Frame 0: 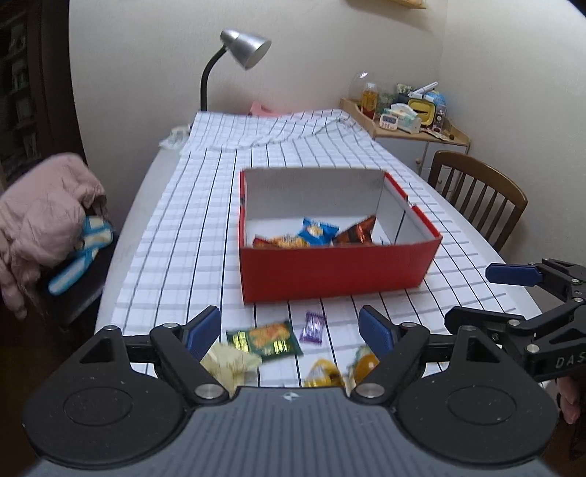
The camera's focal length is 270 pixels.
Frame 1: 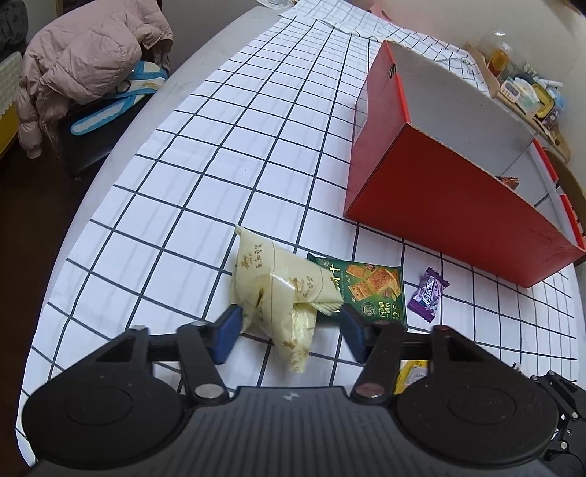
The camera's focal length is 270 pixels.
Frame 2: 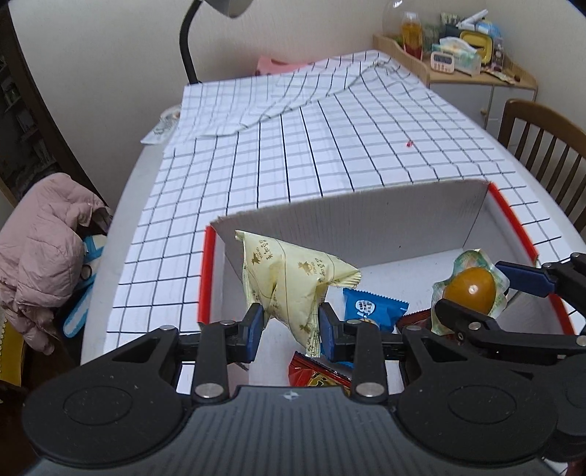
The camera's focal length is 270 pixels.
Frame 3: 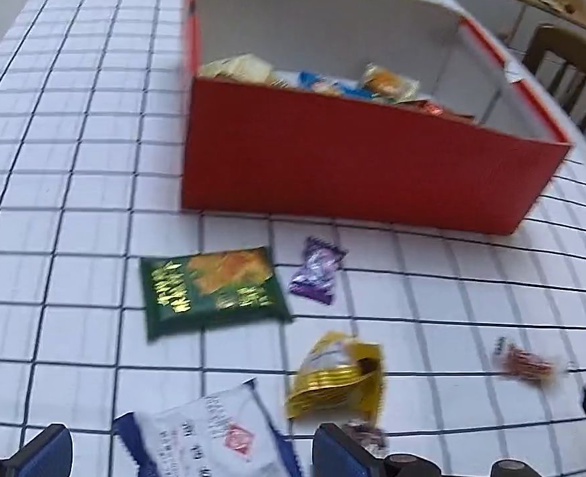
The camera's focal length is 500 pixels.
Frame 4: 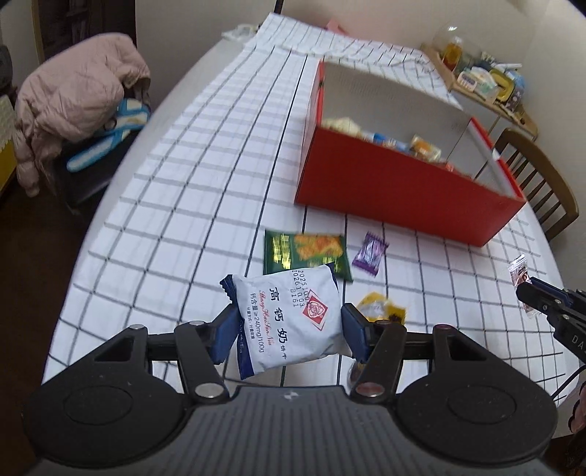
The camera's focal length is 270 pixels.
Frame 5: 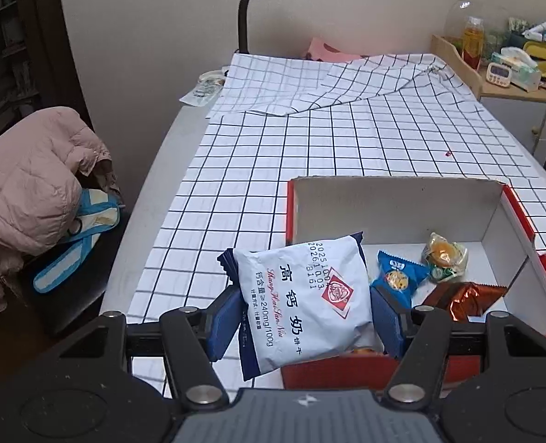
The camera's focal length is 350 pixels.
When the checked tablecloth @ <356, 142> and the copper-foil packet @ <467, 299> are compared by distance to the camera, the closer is the copper-foil packet.
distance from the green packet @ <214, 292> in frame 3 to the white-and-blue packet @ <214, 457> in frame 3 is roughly 9.8 centimetres
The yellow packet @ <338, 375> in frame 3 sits 24.2 centimetres from the camera.
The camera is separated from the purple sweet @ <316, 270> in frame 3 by 31.7 centimetres.
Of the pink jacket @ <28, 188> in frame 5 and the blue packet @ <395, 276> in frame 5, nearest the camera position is the blue packet.
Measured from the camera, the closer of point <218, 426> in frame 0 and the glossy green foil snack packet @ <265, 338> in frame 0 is point <218, 426> in frame 0.
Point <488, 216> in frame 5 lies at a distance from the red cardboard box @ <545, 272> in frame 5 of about 14.3 centimetres.
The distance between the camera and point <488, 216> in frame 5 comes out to 40.0 centimetres.
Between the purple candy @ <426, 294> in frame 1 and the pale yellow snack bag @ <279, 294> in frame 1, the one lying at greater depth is the purple candy.
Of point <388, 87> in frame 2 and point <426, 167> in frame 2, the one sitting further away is point <388, 87> in frame 2.
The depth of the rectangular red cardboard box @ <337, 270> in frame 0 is 34.7 centimetres.
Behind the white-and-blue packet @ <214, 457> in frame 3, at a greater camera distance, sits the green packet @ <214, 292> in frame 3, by 6.7 centimetres.
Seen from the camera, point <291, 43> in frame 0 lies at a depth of 95.7 centimetres.
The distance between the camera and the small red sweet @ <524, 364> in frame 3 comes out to 31.0 centimetres.
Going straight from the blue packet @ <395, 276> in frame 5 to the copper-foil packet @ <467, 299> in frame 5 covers 8.6 centimetres.
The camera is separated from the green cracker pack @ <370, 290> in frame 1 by 19.4 centimetres.
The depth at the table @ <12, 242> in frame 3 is 28.5 centimetres.
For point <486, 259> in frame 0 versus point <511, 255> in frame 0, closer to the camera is point <486, 259> in frame 0.
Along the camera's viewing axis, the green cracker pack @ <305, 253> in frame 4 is 26.1 centimetres out.
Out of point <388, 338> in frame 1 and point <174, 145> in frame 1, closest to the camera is point <388, 338> in frame 1.
